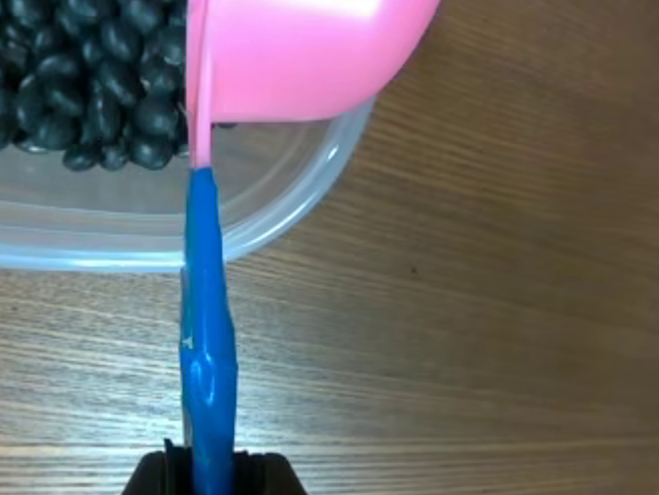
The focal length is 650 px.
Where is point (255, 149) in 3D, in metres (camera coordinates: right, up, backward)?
(-0.017, 0.022, -0.146)

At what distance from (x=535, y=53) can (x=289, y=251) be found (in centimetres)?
12.1

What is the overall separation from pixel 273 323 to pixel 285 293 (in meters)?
0.01

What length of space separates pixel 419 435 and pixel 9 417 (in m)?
0.19

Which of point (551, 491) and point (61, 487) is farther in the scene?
point (551, 491)

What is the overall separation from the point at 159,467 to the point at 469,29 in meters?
0.20

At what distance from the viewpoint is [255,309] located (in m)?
0.24

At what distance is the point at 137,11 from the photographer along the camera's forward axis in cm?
14.1

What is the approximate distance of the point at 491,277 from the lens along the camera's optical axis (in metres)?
0.30

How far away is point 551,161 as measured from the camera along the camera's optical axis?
29.2 cm

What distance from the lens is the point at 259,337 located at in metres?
0.25

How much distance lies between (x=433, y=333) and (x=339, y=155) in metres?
0.17

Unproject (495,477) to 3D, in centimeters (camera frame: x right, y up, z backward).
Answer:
(8.8, -12.5, -37.2)

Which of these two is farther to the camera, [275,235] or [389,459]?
[389,459]

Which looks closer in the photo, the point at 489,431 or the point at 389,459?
the point at 389,459

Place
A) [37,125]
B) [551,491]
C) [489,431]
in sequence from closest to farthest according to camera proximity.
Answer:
[37,125]
[489,431]
[551,491]

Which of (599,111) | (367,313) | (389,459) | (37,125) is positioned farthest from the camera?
(389,459)

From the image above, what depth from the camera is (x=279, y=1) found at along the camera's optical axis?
99mm

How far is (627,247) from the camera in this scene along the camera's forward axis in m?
0.35

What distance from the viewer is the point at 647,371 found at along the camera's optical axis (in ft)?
1.33

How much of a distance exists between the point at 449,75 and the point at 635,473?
1.088ft

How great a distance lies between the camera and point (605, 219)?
1.074ft

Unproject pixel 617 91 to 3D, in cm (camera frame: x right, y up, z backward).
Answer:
(11.9, 6.6, -29.6)
